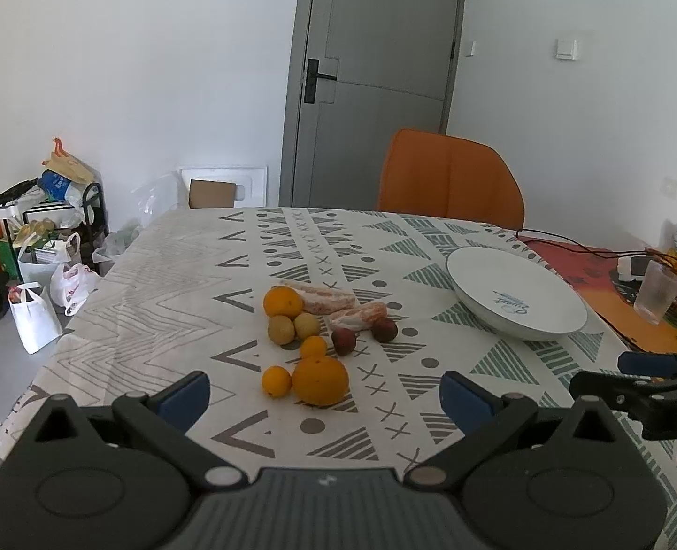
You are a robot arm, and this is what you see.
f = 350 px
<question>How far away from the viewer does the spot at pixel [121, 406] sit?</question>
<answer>Approximately 0.076 m.</answer>
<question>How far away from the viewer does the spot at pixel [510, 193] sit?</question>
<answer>Approximately 0.920 m.</answer>
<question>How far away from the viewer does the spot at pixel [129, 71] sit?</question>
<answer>Approximately 1.287 m.</answer>
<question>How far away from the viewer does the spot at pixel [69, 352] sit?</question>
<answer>Approximately 0.248 m.</answer>
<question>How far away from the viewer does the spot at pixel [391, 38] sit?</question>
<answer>Approximately 1.481 m.</answer>
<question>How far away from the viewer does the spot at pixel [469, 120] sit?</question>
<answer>Approximately 1.553 m.</answer>
